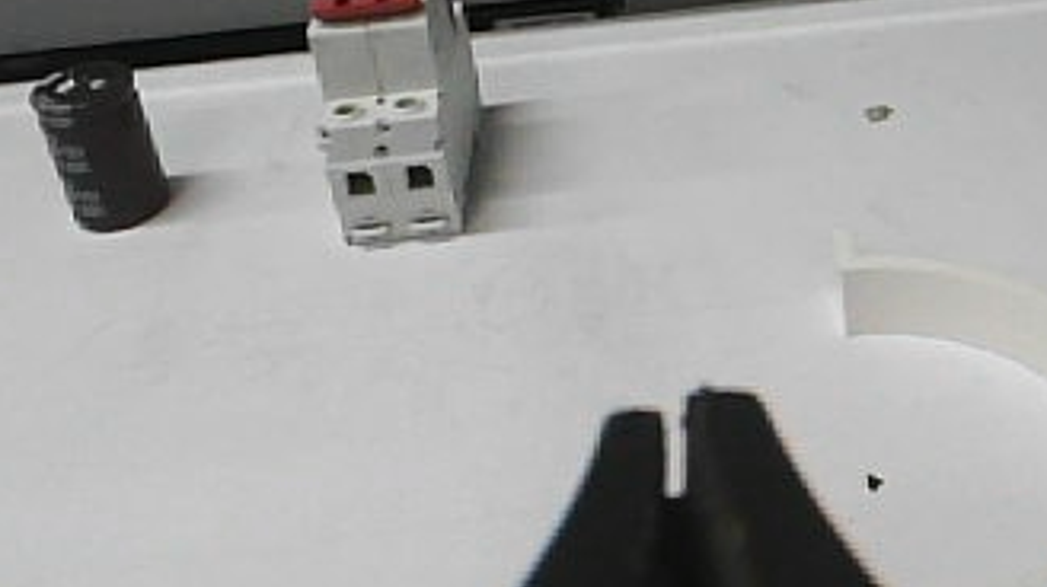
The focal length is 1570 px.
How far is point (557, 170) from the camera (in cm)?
49.9
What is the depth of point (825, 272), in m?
0.437
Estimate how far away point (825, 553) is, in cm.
9.0
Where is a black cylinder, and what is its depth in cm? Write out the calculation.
Position in the image: (87, 106)
Opposite edges: (74, 69), (132, 225)
Apparent size = sqrt((132 - 74)^2 + (225 - 69)^2) = 166 px
Real size: about 5.2 cm
Distance from the camera = focal length * real size / apparent size = 1570 * 5.2 / 166 = 49.2 cm
